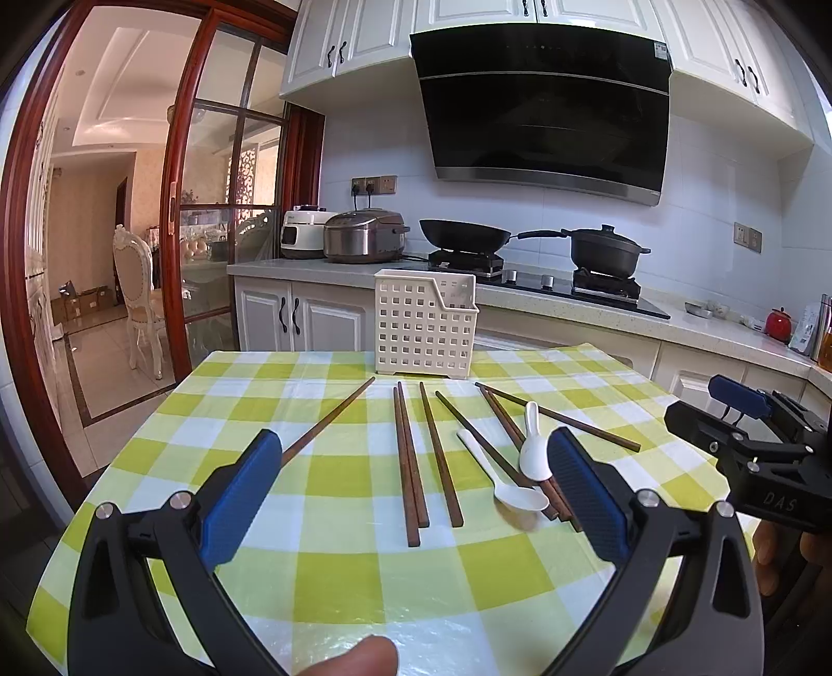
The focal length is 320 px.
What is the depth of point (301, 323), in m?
1.069
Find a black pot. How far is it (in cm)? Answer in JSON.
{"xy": [602, 252], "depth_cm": 77.2}
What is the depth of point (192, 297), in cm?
118.3
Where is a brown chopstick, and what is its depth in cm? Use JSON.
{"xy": [455, 510], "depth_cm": 22.8}
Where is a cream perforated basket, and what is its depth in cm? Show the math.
Position in the image: (426, 313)
Endpoints: (375, 320), (475, 327)
Size in the image = sqrt((475 - 375)^2 + (327 - 320)^2) = 100 px
True size ≈ 14.0 cm
Distance = focal length * true size / size in the image = 320 * 14.0 / 100 = 44.8 cm
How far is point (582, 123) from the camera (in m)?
0.792
